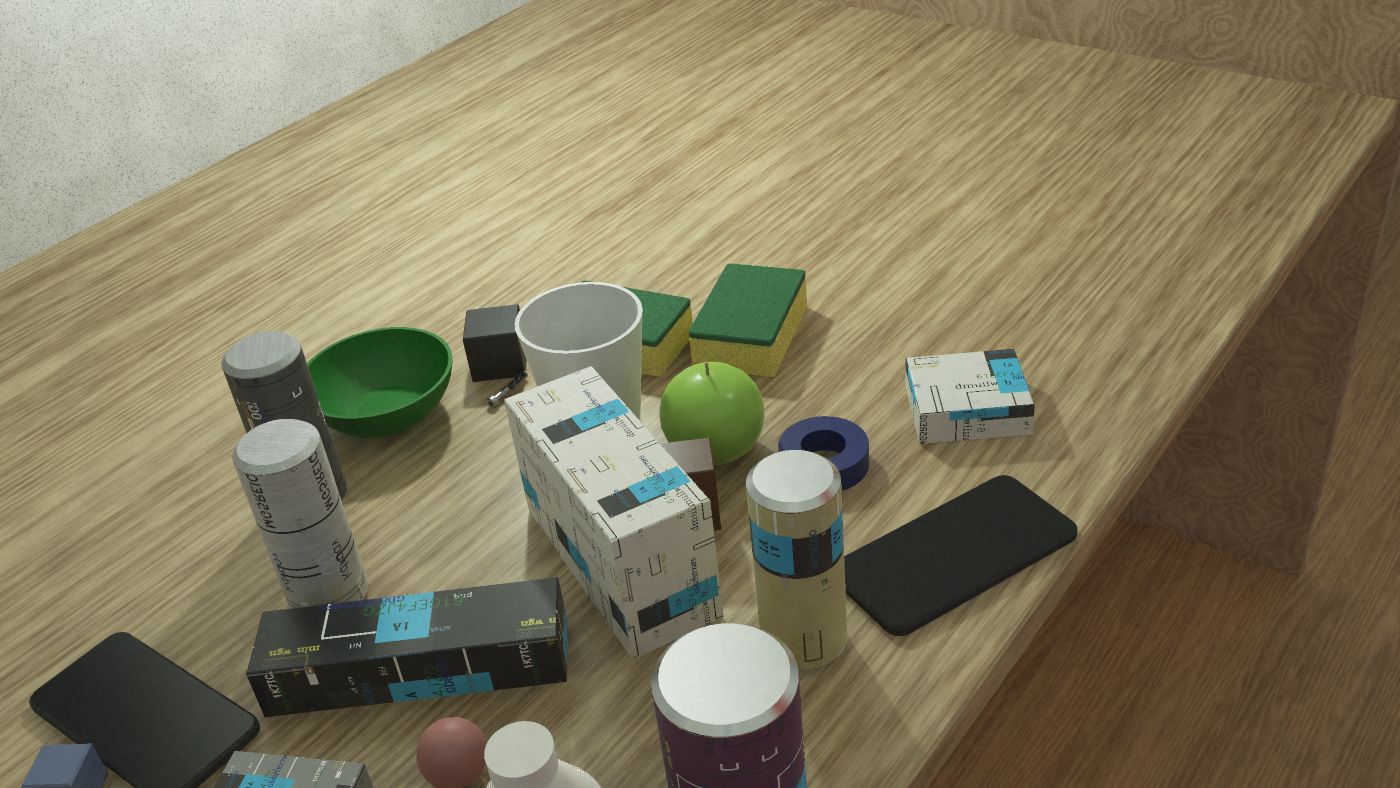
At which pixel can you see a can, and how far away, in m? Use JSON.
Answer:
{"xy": [799, 554], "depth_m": 0.751}

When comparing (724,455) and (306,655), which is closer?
(306,655)

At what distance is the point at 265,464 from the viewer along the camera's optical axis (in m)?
0.804

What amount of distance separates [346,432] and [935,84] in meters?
0.775

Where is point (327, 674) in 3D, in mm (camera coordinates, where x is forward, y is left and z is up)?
(803, 222, -167)

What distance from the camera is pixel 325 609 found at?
32.87 inches

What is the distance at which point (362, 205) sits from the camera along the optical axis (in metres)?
1.355

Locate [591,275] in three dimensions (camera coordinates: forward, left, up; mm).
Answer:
(1204, 97, 106)

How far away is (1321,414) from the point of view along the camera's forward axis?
1.565 meters

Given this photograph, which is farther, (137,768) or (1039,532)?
(1039,532)

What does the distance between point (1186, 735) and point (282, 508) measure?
112.2cm

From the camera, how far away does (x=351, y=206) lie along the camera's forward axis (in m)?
1.355

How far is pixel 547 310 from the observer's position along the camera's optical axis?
996 mm

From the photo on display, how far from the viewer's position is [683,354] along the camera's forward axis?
3.582ft

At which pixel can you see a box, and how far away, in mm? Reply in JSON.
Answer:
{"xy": [968, 396], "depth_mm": 967}

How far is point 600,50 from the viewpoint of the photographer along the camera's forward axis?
162.2 cm

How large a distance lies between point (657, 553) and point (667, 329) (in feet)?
0.994

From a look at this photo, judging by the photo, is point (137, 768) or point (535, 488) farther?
point (535, 488)

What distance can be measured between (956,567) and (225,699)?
1.513ft
